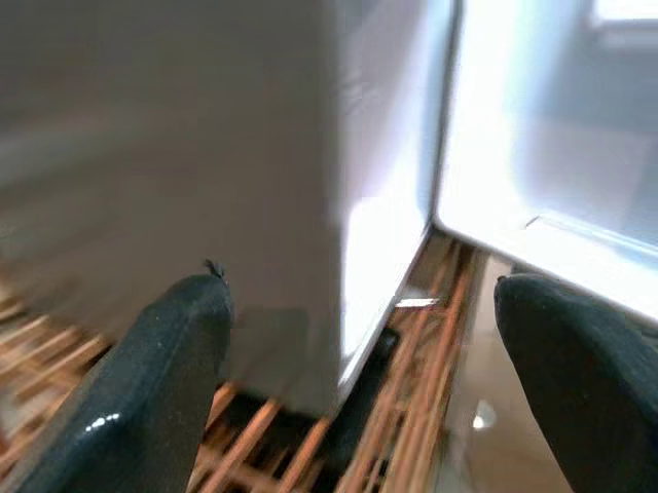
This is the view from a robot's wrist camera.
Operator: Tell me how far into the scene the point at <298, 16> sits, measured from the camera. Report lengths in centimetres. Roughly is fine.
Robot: 21 centimetres
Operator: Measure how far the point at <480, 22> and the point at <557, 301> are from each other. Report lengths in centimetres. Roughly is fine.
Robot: 46 centimetres
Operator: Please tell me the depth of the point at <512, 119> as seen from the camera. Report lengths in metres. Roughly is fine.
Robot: 0.47 metres
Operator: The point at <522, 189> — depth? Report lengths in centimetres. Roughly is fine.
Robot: 49 centimetres
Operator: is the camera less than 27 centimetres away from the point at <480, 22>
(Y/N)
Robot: N
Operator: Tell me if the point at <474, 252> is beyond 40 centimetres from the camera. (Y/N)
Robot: Y
